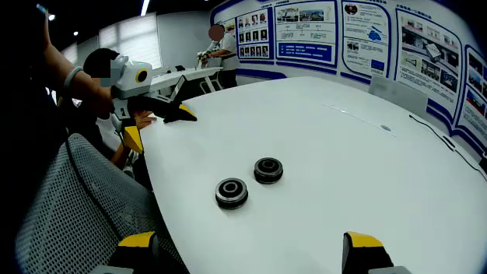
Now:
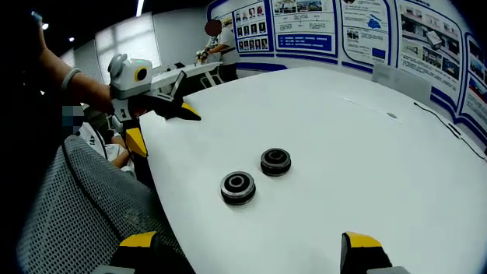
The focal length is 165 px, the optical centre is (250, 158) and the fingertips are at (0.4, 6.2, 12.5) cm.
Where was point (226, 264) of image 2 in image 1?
[219, 265]
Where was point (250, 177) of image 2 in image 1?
[243, 183]
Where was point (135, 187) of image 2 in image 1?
[133, 188]
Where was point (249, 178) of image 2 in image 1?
[242, 184]
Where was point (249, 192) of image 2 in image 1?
[242, 198]
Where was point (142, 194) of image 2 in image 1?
[140, 194]
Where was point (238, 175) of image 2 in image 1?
[232, 181]
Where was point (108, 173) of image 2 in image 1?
[109, 173]
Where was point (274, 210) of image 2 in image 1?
[265, 216]
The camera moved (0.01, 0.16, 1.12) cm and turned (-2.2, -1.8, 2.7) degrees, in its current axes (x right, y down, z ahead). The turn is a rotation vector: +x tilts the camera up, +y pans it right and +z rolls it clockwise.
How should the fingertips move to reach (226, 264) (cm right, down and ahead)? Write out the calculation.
Match in image 1: (219, 265)
Lens distortion: too large to triangulate
Estimated depth ≈ 13.8 cm
Right of the camera ≈ -2.3 cm
Down from the camera ≈ 10.5 cm
From the fingertips = (right, down, depth) - fingertips = (-2.3, 10.5, 13.8) - (0.4, 6.2, 12.5) = (-2.7, 4.3, 1.3) cm
Is that point where the fingertips would close? no
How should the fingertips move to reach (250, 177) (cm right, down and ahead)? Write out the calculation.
Match in image 1: (243, 183)
Lens distortion: small
With the camera's turn undone = (243, 183) rotated by (2.2, 1.8, -2.7) degrees = (249, 177)
Shift in x = 249 - 250 = -1 px, too small to triangulate
Estimated depth ≈ 20.5 cm
Right of the camera = (x - centre x) · depth / focal length = (250 - 250) · 20.5 / 165 = 0.0 cm
Down from the camera = (y - centre y) · depth / focal length = (177 - 158) · 20.5 / 165 = 2.4 cm
From the fingertips = (right, down, depth) - fingertips = (0.0, 2.4, 20.5) - (0.4, 6.2, 12.5) = (-0.4, -3.8, 8.0) cm
Is that point where the fingertips would close? no
